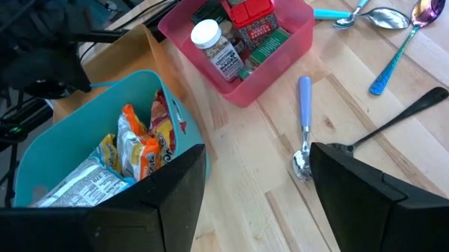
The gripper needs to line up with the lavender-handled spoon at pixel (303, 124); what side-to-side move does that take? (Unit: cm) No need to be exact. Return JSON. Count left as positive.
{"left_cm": -8}

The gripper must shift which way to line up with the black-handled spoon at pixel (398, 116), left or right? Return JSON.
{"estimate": "right"}

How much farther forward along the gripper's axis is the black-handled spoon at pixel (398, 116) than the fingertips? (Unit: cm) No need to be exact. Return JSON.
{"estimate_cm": 20}

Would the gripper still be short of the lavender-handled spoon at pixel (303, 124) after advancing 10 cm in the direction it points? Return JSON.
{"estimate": true}

